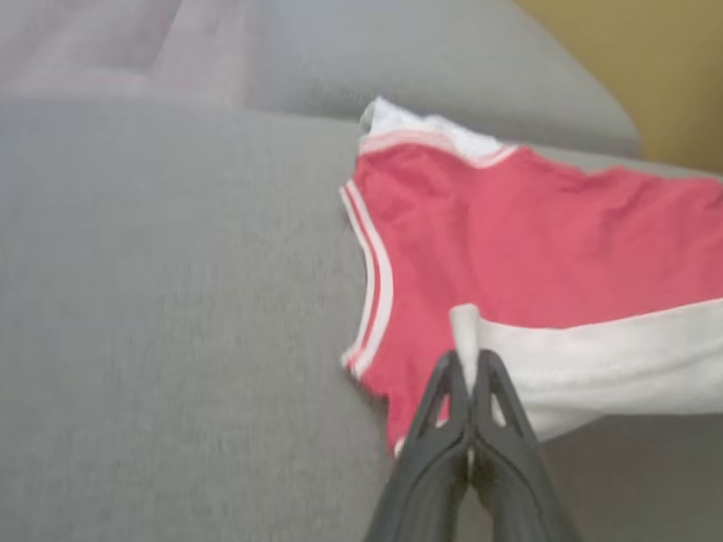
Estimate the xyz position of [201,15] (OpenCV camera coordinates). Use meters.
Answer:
(-0.469, -0.763, 1.552)

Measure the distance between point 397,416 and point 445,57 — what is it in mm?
606

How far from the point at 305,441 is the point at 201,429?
0.045 metres

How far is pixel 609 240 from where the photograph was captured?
13.55 inches

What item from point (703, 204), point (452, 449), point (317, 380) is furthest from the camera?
point (703, 204)

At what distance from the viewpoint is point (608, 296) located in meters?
0.288

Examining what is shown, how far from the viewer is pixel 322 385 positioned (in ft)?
0.798

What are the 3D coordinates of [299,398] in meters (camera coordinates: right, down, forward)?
(-0.029, 0.061, 0.238)

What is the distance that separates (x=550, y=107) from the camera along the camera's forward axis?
685mm

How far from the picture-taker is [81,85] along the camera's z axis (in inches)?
45.60

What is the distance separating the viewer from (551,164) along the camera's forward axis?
16.00 inches

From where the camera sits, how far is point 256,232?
31.9cm

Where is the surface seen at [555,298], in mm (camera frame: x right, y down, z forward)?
(119, 17, 280)

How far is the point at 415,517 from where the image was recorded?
64mm

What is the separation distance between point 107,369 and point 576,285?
262 millimetres

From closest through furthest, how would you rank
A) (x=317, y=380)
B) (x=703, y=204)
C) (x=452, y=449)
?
(x=452, y=449) < (x=317, y=380) < (x=703, y=204)

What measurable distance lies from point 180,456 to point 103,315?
89 mm

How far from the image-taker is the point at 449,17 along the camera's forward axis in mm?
841

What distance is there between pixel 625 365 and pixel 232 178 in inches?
11.81

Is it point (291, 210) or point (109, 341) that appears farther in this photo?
point (291, 210)

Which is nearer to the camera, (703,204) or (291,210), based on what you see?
(291,210)

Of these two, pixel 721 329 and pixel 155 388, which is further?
pixel 155 388

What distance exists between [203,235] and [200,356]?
0.089 meters
